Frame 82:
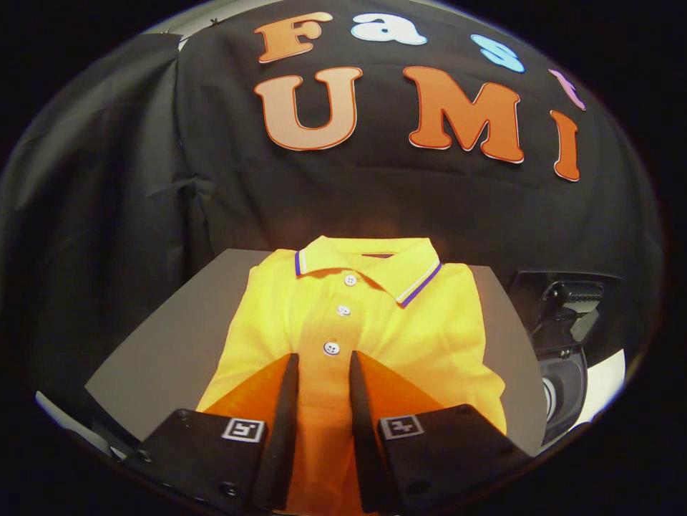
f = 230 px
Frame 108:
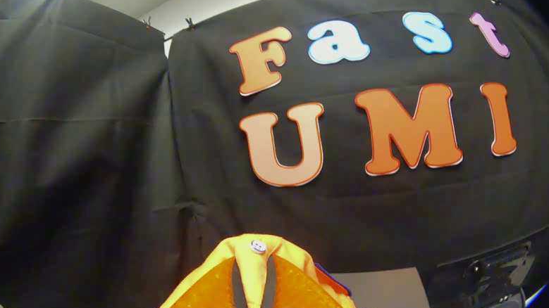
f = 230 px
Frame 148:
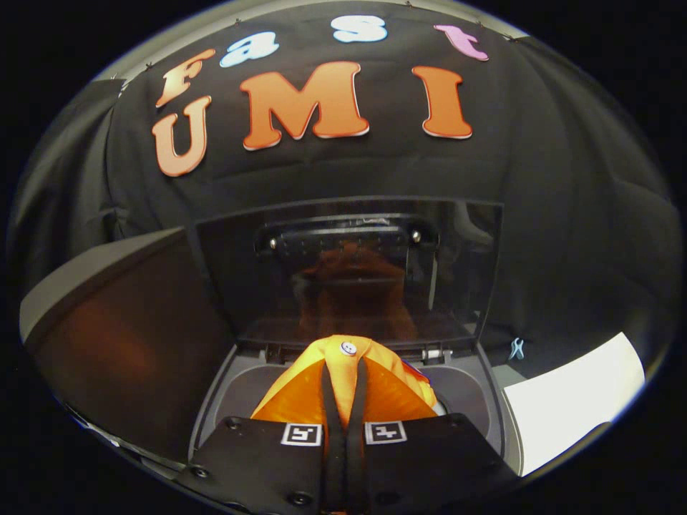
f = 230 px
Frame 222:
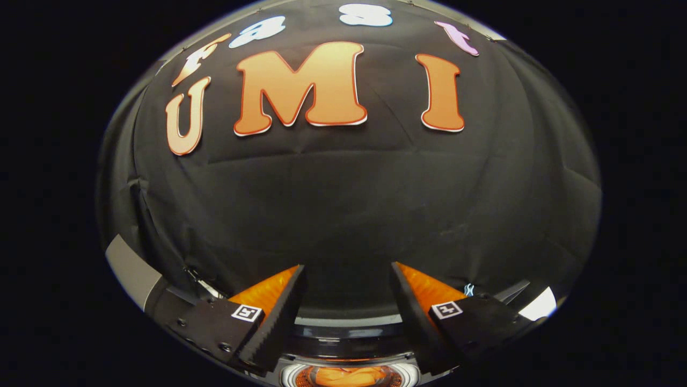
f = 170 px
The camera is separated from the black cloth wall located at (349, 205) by 20.0 inches.
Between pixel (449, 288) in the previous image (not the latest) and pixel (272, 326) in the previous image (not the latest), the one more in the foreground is pixel (449, 288) in the previous image (not the latest).
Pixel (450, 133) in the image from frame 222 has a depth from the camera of 16.9 inches.
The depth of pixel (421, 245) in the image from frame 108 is 25.7 inches.
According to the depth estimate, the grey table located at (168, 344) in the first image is 6.7 inches from the camera.
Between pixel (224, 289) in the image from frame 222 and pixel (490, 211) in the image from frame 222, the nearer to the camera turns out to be pixel (490, 211) in the image from frame 222.
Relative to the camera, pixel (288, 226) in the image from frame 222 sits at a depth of 20.8 inches.
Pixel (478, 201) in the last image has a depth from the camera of 20.9 inches.
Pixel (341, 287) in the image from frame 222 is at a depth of 26.4 inches.
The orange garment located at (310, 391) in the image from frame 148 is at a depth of 3.5 inches.
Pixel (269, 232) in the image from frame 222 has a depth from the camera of 21.1 inches.
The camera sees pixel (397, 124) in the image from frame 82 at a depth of 20.4 inches.
